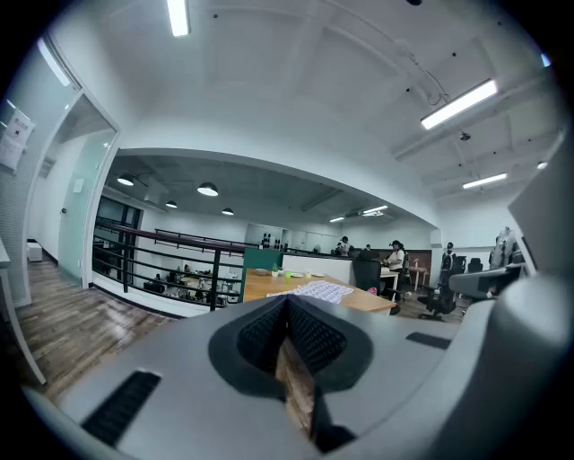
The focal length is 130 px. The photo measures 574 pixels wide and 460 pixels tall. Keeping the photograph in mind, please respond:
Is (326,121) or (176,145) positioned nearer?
(176,145)

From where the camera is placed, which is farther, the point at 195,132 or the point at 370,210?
the point at 370,210

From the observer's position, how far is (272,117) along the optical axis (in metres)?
1.746

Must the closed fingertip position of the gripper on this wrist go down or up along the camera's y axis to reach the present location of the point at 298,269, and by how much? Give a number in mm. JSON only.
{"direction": "down", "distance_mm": 461}

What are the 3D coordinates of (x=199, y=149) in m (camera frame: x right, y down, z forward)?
(-1.155, -1.065, 1.469)

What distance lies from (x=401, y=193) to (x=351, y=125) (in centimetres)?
191.7

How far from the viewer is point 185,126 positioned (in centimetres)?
138.4

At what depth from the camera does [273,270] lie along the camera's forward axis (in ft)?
4.289

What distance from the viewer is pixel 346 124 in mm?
2138

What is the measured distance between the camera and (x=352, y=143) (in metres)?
2.193

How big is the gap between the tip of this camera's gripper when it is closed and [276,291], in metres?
0.867

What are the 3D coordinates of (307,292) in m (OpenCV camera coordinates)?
(0.153, 0.455, 0.905)

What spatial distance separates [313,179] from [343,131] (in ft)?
4.178

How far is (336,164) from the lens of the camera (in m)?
2.042

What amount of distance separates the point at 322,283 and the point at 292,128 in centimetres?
223.3

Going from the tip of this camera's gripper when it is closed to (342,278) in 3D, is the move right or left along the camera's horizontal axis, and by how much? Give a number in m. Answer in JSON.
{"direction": "right", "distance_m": 0.809}

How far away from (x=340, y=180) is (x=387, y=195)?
1241mm

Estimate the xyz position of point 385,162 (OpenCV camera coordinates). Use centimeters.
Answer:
(224.8, -151.4, 245.6)

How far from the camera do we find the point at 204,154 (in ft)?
5.134

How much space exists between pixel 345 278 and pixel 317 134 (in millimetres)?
2371

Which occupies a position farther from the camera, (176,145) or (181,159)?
(181,159)

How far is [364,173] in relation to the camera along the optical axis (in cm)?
221.5

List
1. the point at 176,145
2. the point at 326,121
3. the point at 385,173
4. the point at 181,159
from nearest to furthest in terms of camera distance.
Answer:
the point at 176,145
the point at 326,121
the point at 385,173
the point at 181,159

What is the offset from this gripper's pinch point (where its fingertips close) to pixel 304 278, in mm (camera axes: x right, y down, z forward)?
(190, 467, 1259)

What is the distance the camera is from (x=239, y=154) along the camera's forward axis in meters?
1.625

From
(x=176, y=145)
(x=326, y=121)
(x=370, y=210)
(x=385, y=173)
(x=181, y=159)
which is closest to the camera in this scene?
(x=176, y=145)

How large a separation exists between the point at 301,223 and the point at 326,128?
4.343 meters
